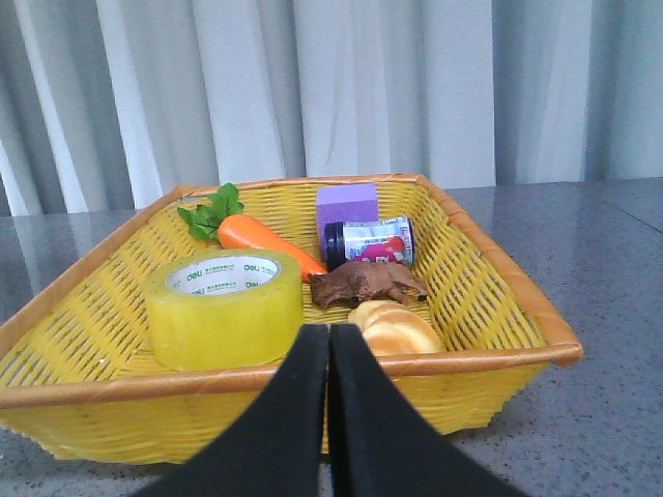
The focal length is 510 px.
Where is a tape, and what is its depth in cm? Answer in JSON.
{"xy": [223, 307], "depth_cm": 31.2}
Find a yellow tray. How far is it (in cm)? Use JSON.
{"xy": [497, 285], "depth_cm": 30.6}
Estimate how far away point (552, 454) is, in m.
0.26
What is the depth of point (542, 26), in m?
0.66
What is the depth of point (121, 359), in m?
0.34
